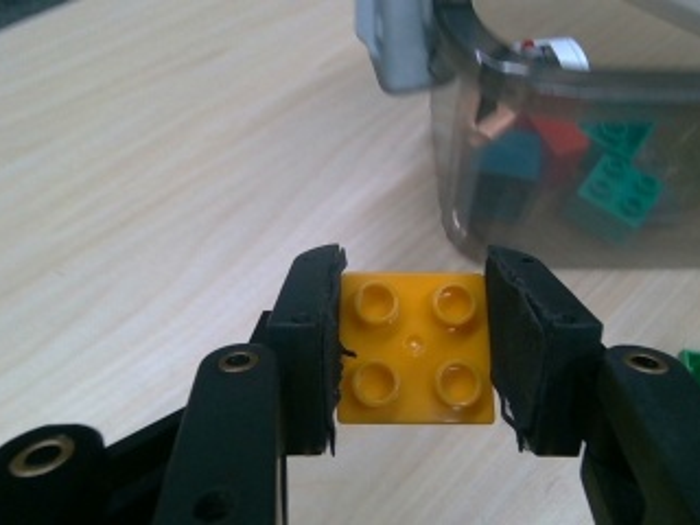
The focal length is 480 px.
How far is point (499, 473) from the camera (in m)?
0.191
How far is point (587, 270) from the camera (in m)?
0.233
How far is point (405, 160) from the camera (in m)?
0.265
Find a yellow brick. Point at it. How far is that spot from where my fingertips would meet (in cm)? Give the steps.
Where the fingertips would meet: pixel (414, 294), depth ≈ 11.4 cm
Yellow brick: pixel (410, 313), depth ≈ 10.0 cm
Ahead = object depth − fingertip depth = 10.0 − 11.4 = -1.4 cm
Right of the fingertips ≈ -0.2 cm
Down from the fingertips ≈ 0.3 cm
Straight-line distance = √(ahead² + right² + down²) = √((-1.4)² + (-0.2)² + 0.3²) = 1.4 cm
